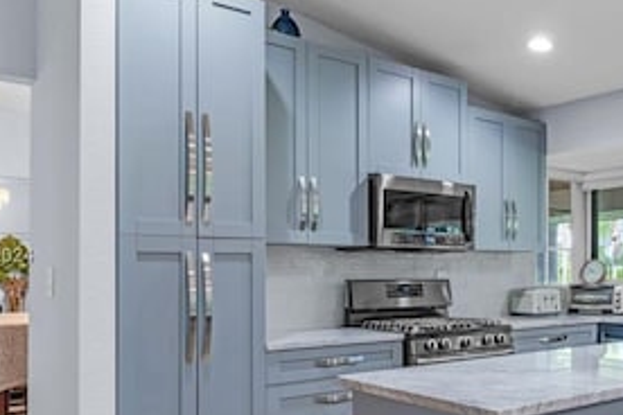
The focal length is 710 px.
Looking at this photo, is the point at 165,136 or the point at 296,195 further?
the point at 296,195

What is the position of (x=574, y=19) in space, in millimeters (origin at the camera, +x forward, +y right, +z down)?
(3724, 1434, -1036)

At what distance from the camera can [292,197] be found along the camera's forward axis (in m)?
3.73

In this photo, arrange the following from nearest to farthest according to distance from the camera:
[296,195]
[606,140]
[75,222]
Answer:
[75,222]
[296,195]
[606,140]

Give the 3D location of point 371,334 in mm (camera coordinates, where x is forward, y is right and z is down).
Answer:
(3639, 318, 661)

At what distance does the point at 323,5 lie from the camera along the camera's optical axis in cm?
409

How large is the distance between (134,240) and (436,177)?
1.99 metres

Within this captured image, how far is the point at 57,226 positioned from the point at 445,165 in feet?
7.30

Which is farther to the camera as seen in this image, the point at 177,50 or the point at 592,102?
the point at 592,102

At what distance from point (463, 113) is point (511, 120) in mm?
494

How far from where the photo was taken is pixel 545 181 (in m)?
4.94

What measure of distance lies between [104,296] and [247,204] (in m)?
0.72

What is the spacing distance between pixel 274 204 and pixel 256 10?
0.93 meters

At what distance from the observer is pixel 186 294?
300 cm

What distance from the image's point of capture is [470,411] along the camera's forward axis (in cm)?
162

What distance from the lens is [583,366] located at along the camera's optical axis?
212 centimetres

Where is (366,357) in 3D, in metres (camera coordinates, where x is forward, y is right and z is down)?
(3.50, 0.28, 0.75)

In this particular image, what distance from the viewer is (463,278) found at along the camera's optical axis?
4.78 meters

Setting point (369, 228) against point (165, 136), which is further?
point (369, 228)

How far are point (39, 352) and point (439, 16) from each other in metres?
2.59

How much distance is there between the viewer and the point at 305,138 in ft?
12.4

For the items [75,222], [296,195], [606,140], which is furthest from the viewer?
[606,140]

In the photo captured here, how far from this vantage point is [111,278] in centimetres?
281
